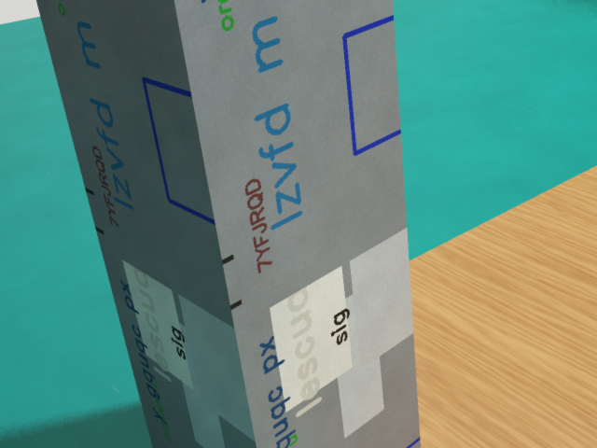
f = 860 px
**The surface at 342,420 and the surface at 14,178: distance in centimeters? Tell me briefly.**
Just about 38.0 centimeters.

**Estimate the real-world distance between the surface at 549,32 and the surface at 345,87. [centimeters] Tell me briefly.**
Just about 54.7 centimeters.

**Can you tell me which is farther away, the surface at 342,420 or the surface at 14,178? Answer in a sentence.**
The surface at 14,178 lies farther out.

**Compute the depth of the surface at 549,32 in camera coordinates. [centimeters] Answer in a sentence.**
I'd estimate 72.7 centimeters.

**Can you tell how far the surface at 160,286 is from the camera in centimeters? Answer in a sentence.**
Its depth is about 25.8 centimeters.

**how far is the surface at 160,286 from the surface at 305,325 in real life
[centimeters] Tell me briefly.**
Best guess: 4.5 centimeters.

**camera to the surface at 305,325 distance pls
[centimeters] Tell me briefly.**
Approximately 25.1 centimeters.

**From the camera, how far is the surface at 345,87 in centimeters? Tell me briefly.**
Maybe 23.4 centimeters.

